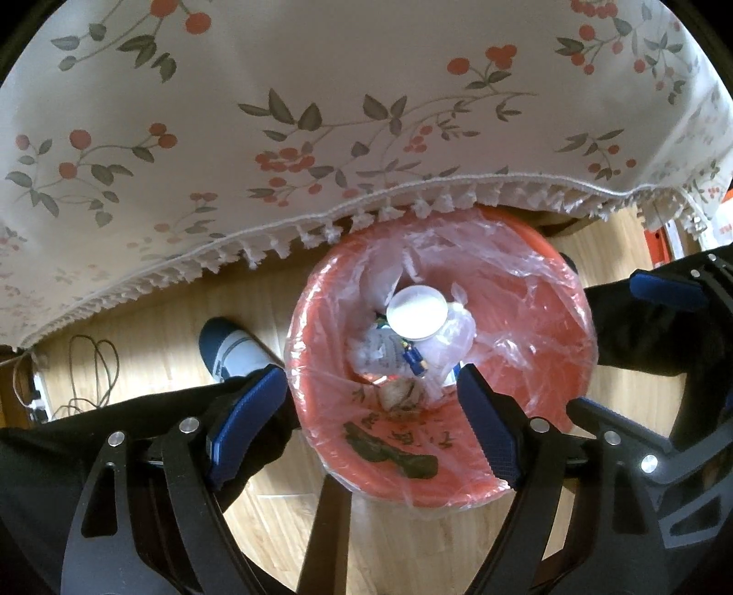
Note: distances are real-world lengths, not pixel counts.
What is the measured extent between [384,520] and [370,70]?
0.662 m

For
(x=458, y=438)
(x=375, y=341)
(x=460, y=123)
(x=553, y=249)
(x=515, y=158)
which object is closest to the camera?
(x=460, y=123)

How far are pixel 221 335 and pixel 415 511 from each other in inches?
16.33

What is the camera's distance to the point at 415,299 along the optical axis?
409 mm

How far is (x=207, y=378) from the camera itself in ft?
1.614

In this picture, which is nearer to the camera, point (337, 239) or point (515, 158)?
point (515, 158)

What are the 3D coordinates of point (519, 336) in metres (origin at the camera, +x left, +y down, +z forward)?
(-0.200, 0.049, 0.319)

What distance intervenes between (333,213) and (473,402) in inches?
5.50

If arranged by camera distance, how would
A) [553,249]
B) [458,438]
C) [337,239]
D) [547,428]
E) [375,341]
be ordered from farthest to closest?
[375,341], [458,438], [553,249], [337,239], [547,428]

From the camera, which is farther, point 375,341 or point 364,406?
point 375,341

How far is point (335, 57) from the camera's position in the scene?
0.232ft

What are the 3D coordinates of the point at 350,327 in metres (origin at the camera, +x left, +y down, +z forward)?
(0.018, 0.041, 0.390)

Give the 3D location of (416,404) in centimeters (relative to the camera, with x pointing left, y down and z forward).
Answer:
(-8.2, 16.5, 40.9)

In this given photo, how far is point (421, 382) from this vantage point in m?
0.417

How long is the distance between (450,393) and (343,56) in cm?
46.5

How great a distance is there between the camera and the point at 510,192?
0.191m

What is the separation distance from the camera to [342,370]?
0.297m

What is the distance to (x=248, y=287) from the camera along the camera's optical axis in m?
0.518

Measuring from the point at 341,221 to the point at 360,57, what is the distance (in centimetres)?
12.7

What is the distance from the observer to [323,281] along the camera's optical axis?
0.236 m

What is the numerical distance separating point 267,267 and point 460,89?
0.486 metres

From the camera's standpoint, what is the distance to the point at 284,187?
14.2 cm

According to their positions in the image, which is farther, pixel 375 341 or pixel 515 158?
pixel 375 341
